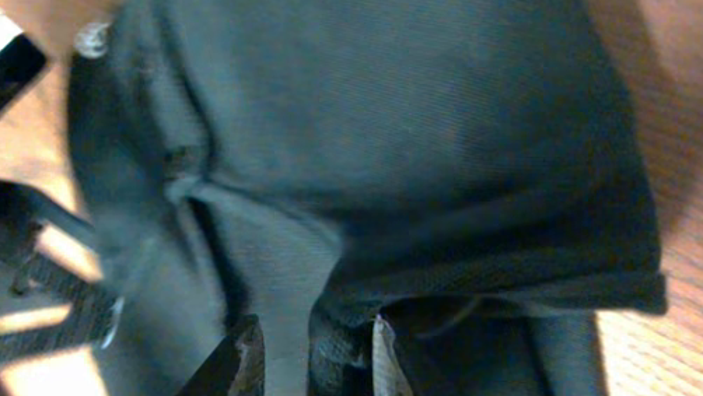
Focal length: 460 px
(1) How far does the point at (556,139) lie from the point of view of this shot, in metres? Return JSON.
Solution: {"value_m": 0.140}
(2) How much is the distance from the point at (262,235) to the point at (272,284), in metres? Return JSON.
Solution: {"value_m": 0.020}
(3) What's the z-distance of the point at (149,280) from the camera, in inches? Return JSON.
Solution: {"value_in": 8.1}
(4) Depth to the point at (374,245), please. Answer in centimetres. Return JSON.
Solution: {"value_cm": 16.0}
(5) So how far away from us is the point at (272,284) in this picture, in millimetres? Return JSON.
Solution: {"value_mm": 184}
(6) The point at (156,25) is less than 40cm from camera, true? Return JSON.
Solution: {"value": true}
